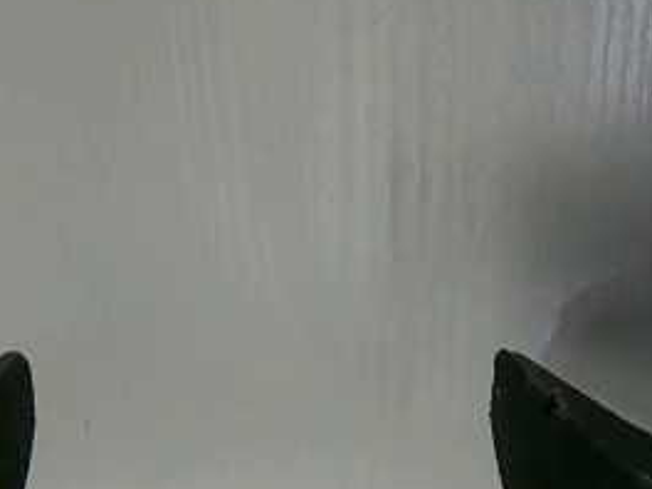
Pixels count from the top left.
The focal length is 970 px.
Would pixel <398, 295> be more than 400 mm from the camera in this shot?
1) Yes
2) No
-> 2
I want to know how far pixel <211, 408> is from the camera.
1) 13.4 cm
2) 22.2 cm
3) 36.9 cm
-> 2
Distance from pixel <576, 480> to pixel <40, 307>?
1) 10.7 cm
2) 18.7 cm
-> 2
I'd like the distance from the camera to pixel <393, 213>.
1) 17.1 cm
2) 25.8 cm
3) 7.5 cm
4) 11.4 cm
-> 1
